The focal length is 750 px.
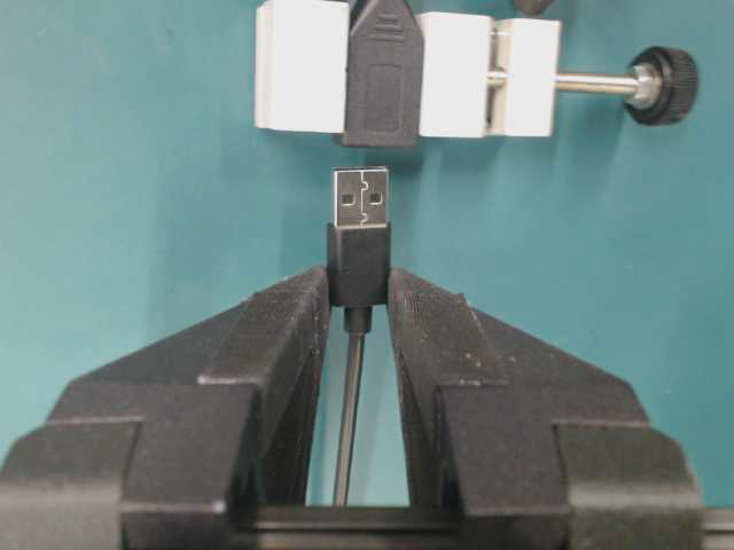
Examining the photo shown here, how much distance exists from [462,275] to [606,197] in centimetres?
4.0

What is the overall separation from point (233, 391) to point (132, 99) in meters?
0.090

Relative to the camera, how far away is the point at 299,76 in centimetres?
14.5

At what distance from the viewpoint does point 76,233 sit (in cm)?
15.6

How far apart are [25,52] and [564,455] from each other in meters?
0.126

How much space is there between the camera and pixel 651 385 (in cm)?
20.3

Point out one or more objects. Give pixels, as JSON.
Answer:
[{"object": "female connector", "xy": [382, 86]}, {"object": "USB cable", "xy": [359, 261]}]

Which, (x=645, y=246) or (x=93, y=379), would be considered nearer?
(x=93, y=379)

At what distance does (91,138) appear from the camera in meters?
0.152

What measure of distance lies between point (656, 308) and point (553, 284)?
0.032m

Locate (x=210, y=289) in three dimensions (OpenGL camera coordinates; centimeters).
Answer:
(-3.5, -0.1, -17.1)

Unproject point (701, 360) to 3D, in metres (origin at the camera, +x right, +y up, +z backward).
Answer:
(0.094, -0.021, -0.206)

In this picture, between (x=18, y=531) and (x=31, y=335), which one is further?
(x=31, y=335)

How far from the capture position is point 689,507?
7.0cm

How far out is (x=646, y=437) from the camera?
0.256ft

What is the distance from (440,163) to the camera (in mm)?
179

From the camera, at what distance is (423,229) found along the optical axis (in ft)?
0.602
